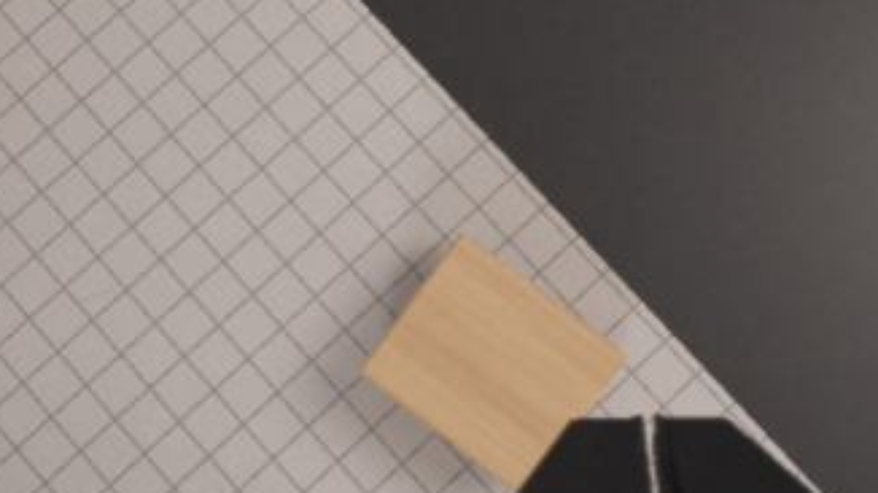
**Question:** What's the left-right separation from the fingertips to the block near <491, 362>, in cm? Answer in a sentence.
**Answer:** The side-to-side move that centers the gripper on the block near <491, 362> is 2.0 centimetres left.

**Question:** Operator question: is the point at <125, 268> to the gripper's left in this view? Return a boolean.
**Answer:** True

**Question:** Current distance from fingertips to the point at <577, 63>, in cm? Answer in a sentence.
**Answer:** Measured from the fingertips, the point at <577, 63> is 14.8 centimetres away.

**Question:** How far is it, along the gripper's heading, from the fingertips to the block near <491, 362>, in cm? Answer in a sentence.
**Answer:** Measured along the approach axis, the fingertips are short of the block near <491, 362> by 8.7 centimetres.

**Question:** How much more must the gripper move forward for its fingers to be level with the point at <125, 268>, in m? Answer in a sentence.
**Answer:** Along where the gripper points, the separation between its tips and the point at <125, 268> is 0.122 metres.

